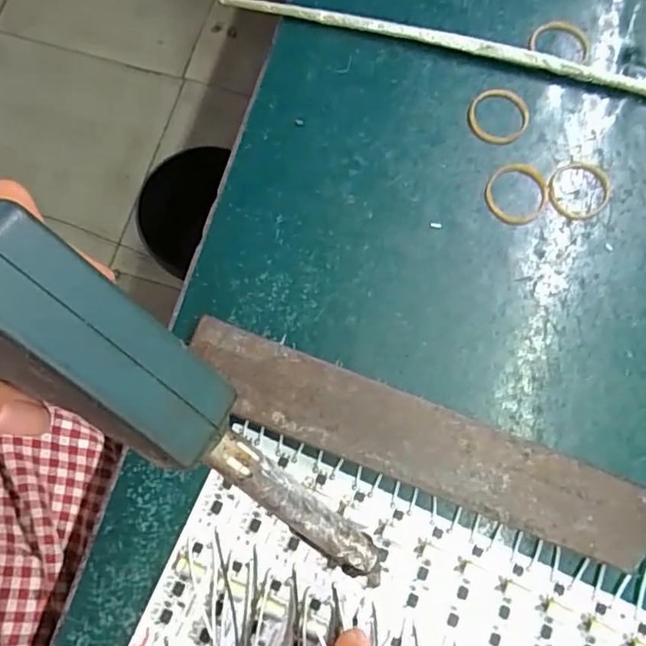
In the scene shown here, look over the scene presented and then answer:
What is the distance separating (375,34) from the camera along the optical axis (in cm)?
29.0

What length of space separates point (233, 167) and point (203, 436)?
0.165m

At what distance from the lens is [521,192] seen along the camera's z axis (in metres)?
0.273

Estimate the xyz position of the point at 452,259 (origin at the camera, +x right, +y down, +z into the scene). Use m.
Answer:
(0.060, -0.030, 0.269)

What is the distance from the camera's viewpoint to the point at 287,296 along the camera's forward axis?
0.872 feet

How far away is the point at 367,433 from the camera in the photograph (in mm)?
236

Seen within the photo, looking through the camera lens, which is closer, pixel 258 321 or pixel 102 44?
pixel 258 321

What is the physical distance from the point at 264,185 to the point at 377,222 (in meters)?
0.057

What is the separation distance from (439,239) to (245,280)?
0.093 m

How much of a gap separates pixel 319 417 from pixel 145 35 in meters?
1.097

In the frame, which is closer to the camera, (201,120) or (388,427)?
(388,427)

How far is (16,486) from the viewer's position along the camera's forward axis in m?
0.326

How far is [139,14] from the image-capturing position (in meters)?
1.106

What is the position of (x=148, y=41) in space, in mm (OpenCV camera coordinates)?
(-335, -541, 1097)

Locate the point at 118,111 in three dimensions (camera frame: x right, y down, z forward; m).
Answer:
(-0.400, -0.414, 1.121)

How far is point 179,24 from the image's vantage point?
3.561 ft

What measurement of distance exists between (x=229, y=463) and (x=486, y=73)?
0.753 feet

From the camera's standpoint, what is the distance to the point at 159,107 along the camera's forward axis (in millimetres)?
1095

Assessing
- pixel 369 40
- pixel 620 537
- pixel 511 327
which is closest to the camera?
pixel 620 537

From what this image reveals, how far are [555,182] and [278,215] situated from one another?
0.133 m

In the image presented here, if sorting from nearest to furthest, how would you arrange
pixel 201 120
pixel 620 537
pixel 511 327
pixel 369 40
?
1. pixel 620 537
2. pixel 511 327
3. pixel 369 40
4. pixel 201 120

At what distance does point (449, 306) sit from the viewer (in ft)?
0.867
